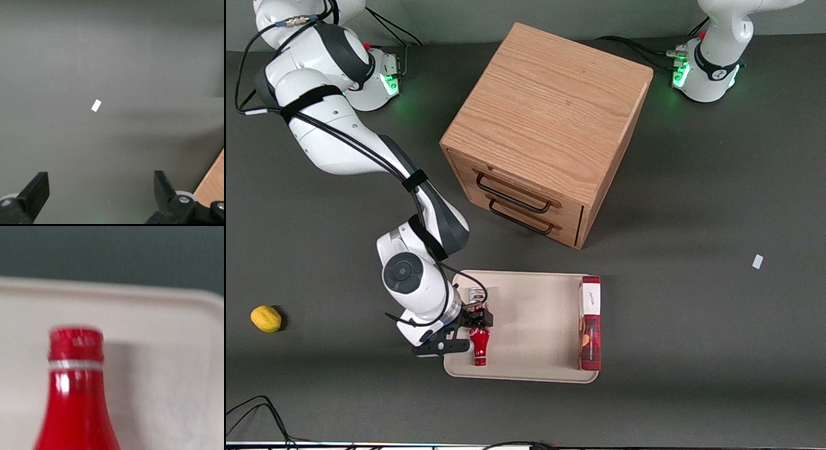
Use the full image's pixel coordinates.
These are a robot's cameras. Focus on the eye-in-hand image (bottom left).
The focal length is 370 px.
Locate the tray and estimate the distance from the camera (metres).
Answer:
[190, 388], 0.207 metres

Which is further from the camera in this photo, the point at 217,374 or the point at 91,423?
the point at 217,374

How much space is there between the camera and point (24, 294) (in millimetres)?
232

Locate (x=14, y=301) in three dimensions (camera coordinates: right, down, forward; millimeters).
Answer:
(-60, -22, 232)

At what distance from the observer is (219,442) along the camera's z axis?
198 mm

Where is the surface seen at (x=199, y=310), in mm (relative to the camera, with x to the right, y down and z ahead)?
(51, -16, 213)

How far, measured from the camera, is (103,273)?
227mm

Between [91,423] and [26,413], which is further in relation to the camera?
[26,413]

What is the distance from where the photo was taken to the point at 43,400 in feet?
0.718

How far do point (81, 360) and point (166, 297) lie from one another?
0.068 meters

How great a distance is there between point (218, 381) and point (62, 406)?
9.0 cm

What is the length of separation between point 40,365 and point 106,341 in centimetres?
4.3

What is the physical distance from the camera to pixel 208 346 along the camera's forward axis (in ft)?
0.685

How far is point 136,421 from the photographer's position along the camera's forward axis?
0.208 meters

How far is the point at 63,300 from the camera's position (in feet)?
0.747

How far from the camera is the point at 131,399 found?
0.692ft

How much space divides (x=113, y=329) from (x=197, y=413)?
7.0 centimetres
